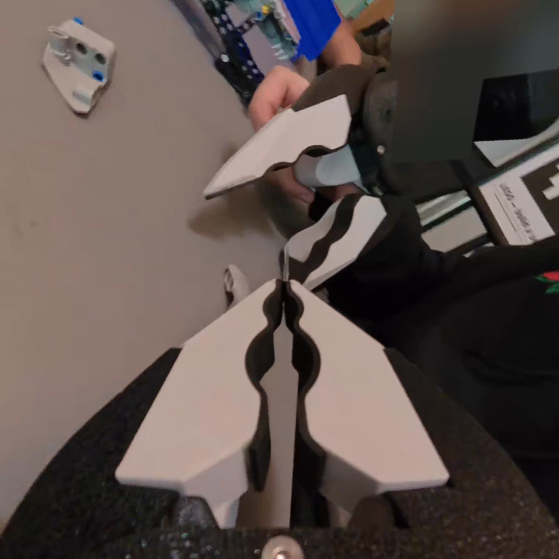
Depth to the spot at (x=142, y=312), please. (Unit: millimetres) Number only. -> 143
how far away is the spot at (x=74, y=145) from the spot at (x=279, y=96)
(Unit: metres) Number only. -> 0.142
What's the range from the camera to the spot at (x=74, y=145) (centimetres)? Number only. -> 15.9
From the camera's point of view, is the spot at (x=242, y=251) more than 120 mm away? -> Yes.
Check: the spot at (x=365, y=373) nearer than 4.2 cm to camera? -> No.
